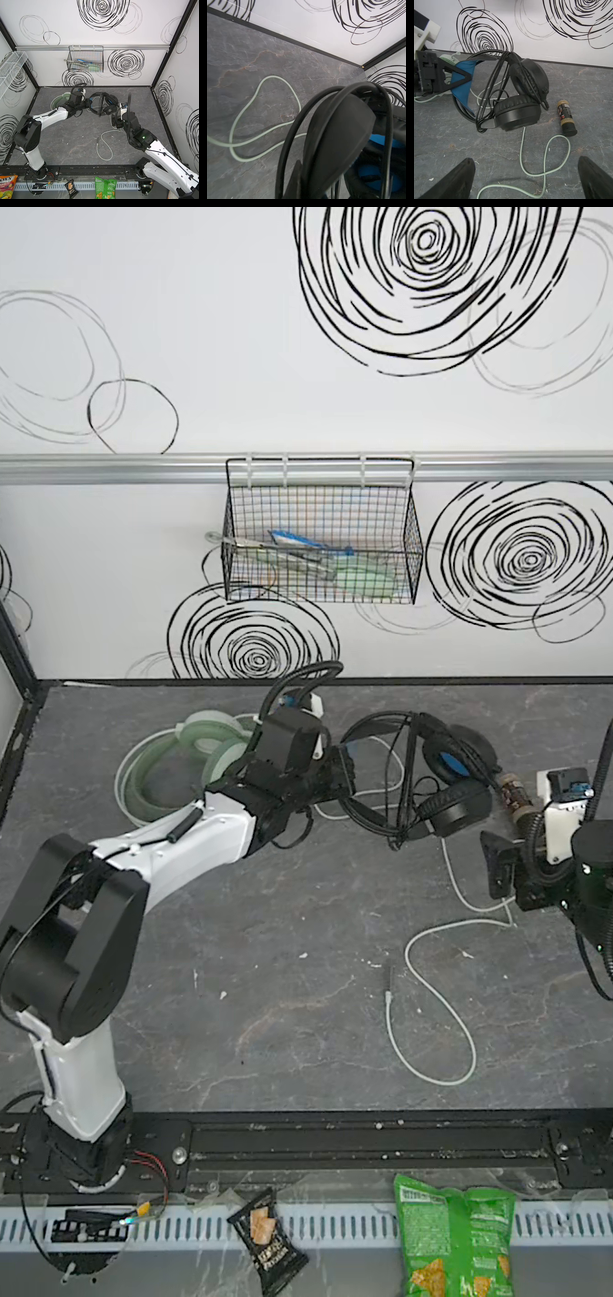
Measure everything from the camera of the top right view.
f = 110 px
estimated 3D distance, the black headset at (x=518, y=114) to the table at (x=612, y=103) - 38 cm.
the bottle at (x=566, y=118) real width - 4 cm.
lens-to-black headset at (x=518, y=114) distance - 20 cm.
the bottle at (x=566, y=118) vs the table at (x=612, y=103) farther - The table.
